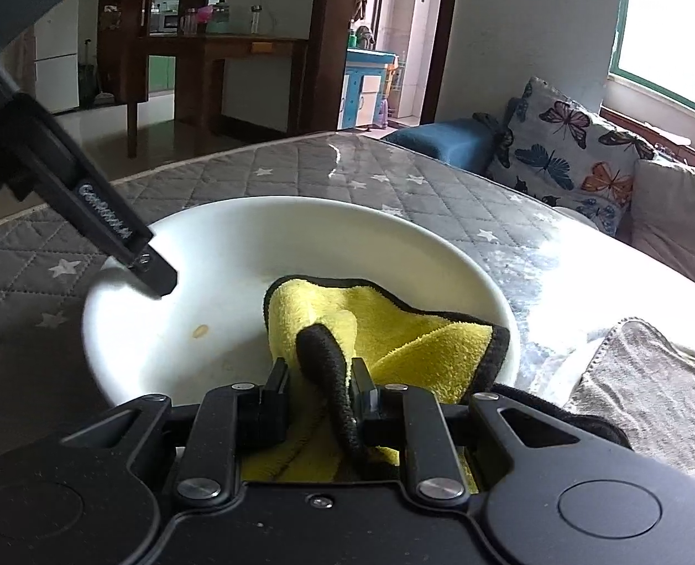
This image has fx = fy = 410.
Input: distance camera the grey towel at (664, 398)
Output: about 23.1 centimeters
Input: Report the depth value at the spot at pixel (88, 47).
Output: about 318.6 centimeters
Input: From the camera's point of view, is the spot at pixel (179, 120) or the spot at pixel (265, 264) farther away?
Output: the spot at pixel (179, 120)
